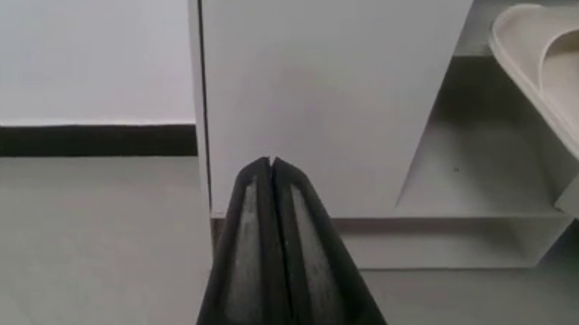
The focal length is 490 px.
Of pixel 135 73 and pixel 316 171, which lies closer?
pixel 316 171

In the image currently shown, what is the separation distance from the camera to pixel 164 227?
0.620 meters

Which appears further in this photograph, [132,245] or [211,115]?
[132,245]

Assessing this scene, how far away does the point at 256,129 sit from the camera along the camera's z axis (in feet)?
1.408

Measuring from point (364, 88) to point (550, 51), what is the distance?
5.21 inches

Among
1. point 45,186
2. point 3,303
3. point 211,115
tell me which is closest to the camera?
point 211,115

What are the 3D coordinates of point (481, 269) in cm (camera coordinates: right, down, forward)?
(24.0, 13.6, 63.4)

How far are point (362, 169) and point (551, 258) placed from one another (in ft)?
1.133

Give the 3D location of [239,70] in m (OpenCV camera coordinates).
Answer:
(-0.040, -0.072, 0.384)

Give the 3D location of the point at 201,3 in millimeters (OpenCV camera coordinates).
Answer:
(-63, -112, 344)

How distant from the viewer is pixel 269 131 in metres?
0.431

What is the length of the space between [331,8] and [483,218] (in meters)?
0.417

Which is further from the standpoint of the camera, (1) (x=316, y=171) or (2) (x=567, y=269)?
(2) (x=567, y=269)

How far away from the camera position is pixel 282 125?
16.88 inches

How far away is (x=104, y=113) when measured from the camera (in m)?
0.645

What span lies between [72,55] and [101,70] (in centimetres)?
4.0

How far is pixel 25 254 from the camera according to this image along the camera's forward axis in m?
0.571

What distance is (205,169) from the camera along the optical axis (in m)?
0.453

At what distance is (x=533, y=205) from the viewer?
1.852 ft

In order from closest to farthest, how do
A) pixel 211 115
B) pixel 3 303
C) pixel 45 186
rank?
1. pixel 211 115
2. pixel 3 303
3. pixel 45 186

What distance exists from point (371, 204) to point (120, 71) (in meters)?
0.354

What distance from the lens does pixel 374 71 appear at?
40.2 centimetres
